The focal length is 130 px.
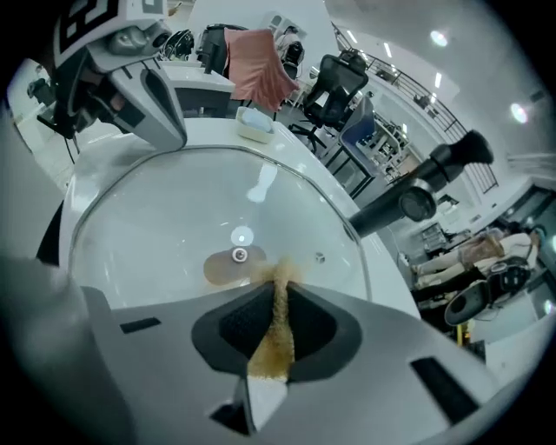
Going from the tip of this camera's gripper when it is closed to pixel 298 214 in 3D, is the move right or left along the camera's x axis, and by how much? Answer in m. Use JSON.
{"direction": "right", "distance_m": 0.034}

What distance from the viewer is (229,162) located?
0.170m

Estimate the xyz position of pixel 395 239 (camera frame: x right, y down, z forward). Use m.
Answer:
(1.608, 0.260, 1.473)

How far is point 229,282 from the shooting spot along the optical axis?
123mm

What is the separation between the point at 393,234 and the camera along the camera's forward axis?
1.504m

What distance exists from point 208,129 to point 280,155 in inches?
5.04

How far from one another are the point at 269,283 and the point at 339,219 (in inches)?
5.45

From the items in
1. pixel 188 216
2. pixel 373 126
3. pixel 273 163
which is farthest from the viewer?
pixel 373 126

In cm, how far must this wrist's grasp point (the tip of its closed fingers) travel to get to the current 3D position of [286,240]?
8.5

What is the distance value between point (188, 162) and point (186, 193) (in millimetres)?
41

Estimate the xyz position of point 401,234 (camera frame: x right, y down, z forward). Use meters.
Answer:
(1.983, 0.220, 1.685)

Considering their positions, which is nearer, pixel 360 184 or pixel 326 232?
pixel 326 232

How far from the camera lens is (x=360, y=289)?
155 mm

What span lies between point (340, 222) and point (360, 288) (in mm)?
101

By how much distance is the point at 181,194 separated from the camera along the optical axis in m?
0.133

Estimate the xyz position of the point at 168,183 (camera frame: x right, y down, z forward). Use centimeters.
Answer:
(-13.1, -4.3, 12.3)

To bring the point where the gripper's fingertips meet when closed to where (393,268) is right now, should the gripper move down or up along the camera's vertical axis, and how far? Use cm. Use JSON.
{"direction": "down", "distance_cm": 3.9}

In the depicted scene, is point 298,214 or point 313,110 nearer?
point 298,214

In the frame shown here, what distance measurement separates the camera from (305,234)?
0.628 feet

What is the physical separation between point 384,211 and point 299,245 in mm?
126

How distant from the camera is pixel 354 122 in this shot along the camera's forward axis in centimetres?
71.2

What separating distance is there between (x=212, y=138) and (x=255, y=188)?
0.340 ft

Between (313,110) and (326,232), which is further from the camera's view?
(313,110)

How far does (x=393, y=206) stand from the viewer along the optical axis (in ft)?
0.436

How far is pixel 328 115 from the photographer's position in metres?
1.059

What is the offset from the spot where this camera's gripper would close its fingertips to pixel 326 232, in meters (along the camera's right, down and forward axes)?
(0.074, -0.036, 0.080)

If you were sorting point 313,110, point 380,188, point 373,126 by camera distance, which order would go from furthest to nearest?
point 380,188 → point 313,110 → point 373,126
